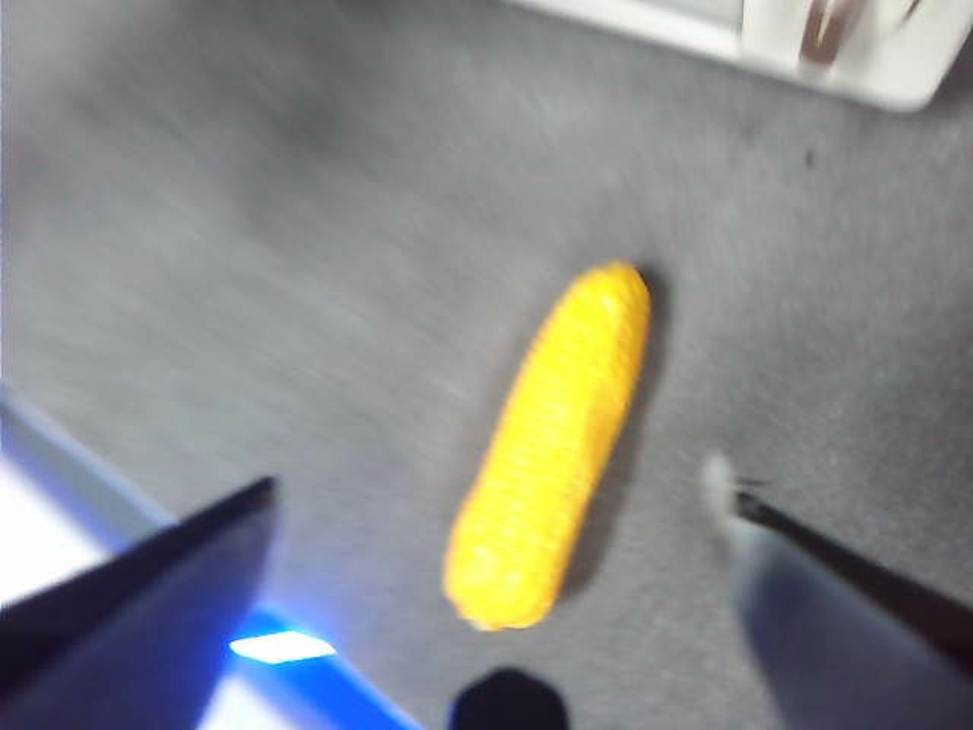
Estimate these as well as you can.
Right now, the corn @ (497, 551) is 3.9 inches from the gripper tips.
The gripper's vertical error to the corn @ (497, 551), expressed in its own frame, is 2.6 inches down.
